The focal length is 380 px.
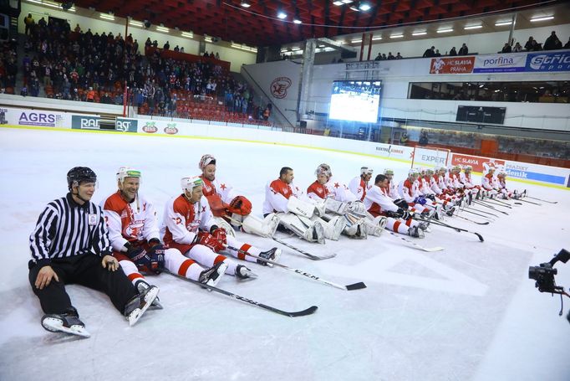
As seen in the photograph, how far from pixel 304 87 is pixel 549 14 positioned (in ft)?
44.7

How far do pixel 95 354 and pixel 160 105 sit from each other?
56.6 ft

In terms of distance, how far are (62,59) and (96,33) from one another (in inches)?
197

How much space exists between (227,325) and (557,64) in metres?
18.2

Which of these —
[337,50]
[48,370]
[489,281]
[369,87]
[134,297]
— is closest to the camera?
[48,370]

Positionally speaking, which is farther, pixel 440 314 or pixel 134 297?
pixel 440 314

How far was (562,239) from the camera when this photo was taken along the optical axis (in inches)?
266

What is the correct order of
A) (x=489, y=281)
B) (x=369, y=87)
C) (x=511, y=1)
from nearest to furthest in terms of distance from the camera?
1. (x=489, y=281)
2. (x=511, y=1)
3. (x=369, y=87)

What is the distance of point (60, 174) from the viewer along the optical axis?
7160 mm

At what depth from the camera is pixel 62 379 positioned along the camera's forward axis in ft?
6.73

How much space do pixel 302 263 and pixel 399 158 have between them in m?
14.5

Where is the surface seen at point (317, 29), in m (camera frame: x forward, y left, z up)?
(23.89, -2.00, 9.97)

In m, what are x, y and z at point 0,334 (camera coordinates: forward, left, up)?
(2.39, 1.77, -0.89)

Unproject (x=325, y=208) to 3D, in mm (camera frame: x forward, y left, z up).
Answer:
(5461, -576, -261)

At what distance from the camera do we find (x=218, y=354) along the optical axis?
94.7 inches

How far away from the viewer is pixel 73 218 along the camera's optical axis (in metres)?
2.79

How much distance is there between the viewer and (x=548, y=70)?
51.6 ft

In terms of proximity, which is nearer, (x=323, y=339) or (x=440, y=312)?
(x=323, y=339)

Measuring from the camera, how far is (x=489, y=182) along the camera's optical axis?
10.9 metres

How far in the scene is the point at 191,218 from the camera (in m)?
3.63

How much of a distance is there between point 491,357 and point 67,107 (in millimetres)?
18322

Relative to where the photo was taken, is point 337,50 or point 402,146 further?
point 337,50

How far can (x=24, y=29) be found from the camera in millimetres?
21703
